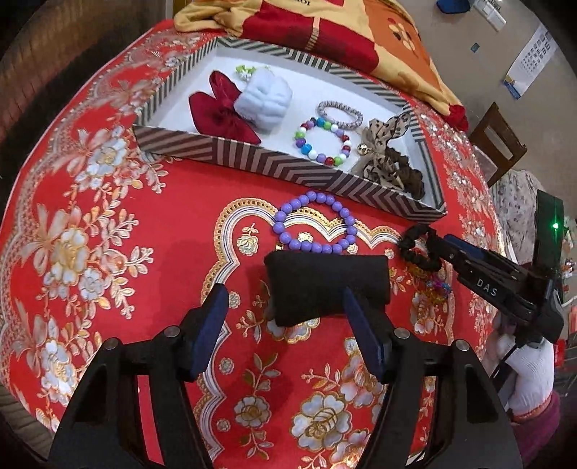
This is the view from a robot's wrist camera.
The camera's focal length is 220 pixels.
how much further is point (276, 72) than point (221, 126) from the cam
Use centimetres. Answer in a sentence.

How much farther point (276, 72) is than point (221, 126) from the camera: 8.8 centimetres.

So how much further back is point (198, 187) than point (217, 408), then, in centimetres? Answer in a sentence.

Along the optical axis, point (198, 187) is offset behind point (217, 408) by 5.3 centimetres.

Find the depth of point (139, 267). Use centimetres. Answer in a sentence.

Looking through the camera, point (139, 267) is about 14.1 centimetres away.

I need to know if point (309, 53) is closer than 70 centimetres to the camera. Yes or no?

yes

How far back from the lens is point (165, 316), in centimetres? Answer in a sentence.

The range from the camera to point (165, 316) is 13.6 centimetres.

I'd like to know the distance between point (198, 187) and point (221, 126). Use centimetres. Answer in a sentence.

The segment joining point (198, 187) and point (221, 126) has a length of 5.8 centimetres.

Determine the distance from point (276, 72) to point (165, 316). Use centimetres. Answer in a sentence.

distance from point (276, 72) to point (165, 316) is roughly 33.1 centimetres

